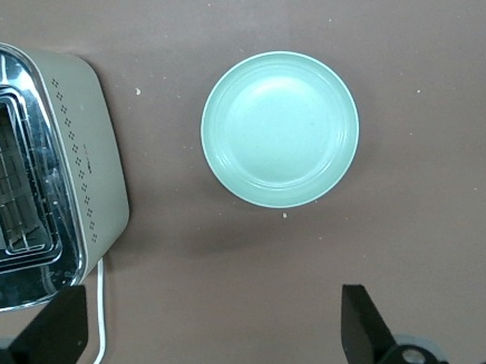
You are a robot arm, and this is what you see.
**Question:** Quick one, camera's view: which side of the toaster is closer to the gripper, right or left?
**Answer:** right

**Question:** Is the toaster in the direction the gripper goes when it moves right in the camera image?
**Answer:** no

